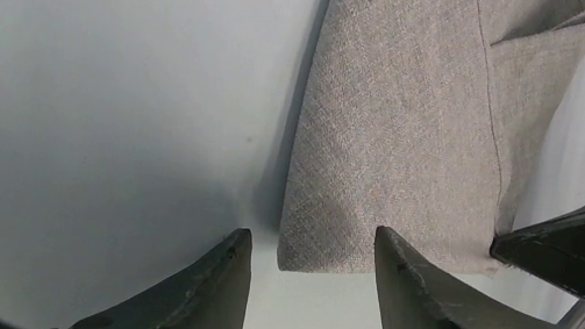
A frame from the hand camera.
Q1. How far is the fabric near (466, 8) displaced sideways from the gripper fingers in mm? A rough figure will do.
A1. Right: 78 mm.

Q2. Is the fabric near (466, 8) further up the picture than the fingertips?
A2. Yes.

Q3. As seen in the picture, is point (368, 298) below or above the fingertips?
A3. Below.

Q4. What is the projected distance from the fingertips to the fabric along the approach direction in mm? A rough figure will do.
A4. 129 mm.

